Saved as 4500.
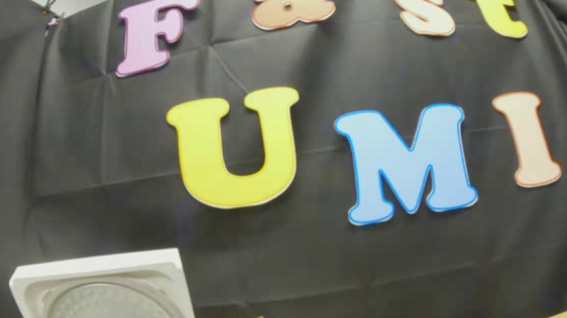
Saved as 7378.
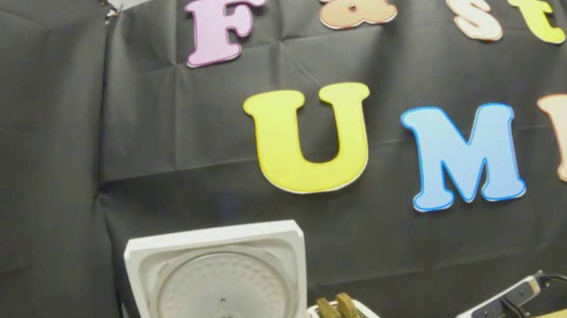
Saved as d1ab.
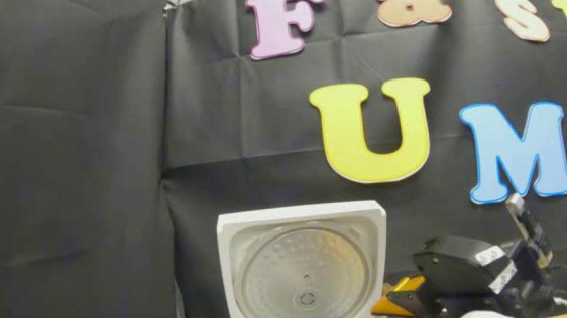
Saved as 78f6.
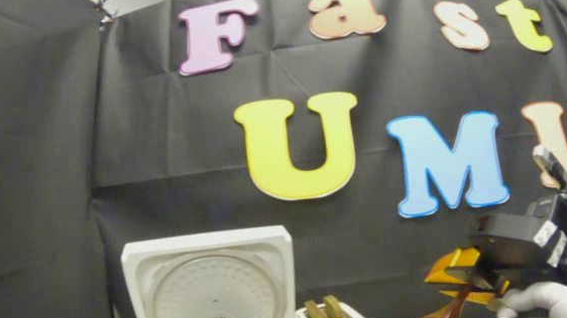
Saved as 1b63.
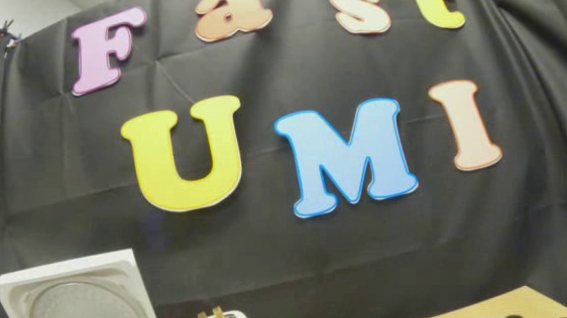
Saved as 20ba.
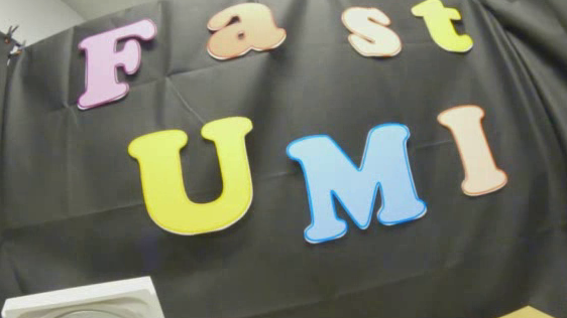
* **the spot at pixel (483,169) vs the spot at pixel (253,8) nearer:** spot at pixel (483,169)
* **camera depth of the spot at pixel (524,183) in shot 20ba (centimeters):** 84.9
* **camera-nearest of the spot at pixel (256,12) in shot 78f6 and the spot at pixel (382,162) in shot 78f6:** spot at pixel (382,162) in shot 78f6
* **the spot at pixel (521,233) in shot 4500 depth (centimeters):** 70.8
